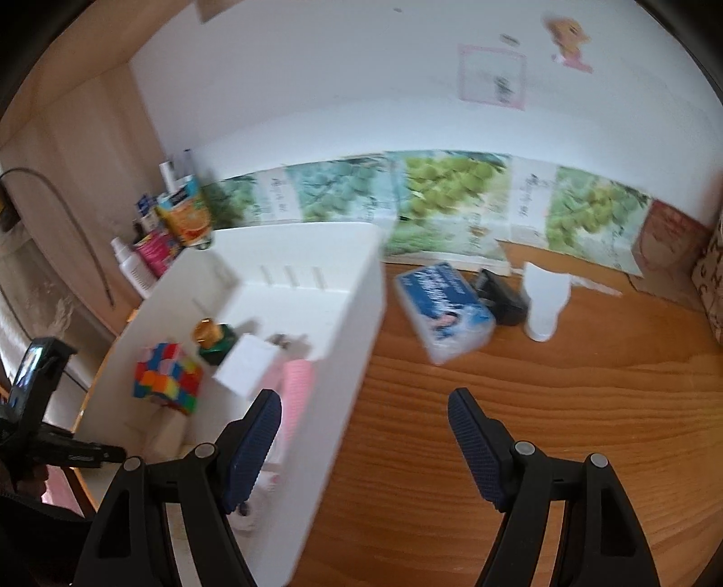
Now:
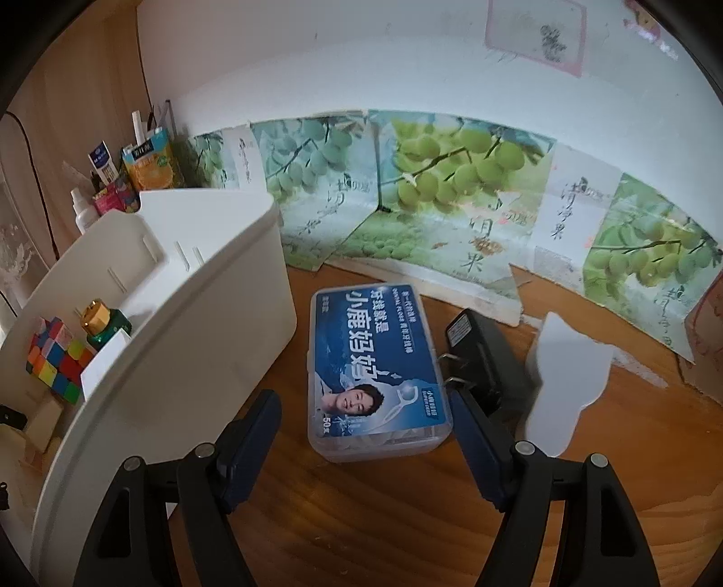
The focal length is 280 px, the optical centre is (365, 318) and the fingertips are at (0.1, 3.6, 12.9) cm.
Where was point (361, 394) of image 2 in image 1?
[447, 316]
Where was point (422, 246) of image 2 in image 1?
[439, 239]
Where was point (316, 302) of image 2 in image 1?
[400, 281]
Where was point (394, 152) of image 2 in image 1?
[406, 178]
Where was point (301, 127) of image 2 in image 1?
[333, 167]
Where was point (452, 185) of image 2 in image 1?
[449, 195]
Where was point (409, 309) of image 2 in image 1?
[452, 274]
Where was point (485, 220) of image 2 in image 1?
[475, 214]
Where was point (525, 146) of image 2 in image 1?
[492, 162]
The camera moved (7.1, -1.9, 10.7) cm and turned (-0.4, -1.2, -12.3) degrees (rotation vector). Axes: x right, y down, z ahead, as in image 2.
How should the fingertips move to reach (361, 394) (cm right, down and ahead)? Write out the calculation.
Match in image 1: (447, 316)
Lens distortion: small
Without the rotation = (447, 316) rotated by (0.4, 1.2, 12.3) degrees = (452, 332)
Disparity in x = 452 − 361 = 91 px
Pixels from centre = 452 − 365 = 87 px
Depth = (focal length × move right − pixels from centre × move ahead) / disparity = (280 × 7.1 − 87 × 10.7) / 91 = (1988 − 930.9) / 91 = 1057.1 / 91 = 11.6 cm
Right of the camera = (x − centre x) × depth / focal length = (361 − 365) × 11.6 / 280 = -0.2 cm
Down from the camera = (y − centre y) × depth / focal length = (394 − 318) × 11.6 / 280 = 3.1 cm
From the fingertips = (right, down, depth) − fingertips = (-0.2, 3.1, 11.6) − (0.1, 3.6, 12.9) = (-0.3, -0.5, -1.3) cm
Between the fingers? yes
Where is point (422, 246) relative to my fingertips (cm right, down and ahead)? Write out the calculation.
Match in image 1: (439, 239)
Lens distortion: too large to triangulate
Depth ≈ 22.1 cm
Right of the camera ≈ 4.6 cm
Down from the camera ≈ -5.9 cm
From the fingertips = (right, down, depth) − fingertips = (4.6, -5.9, 22.1) − (0.1, 3.6, 12.9) = (4.5, -9.5, 9.2) cm
Between the fingers? no
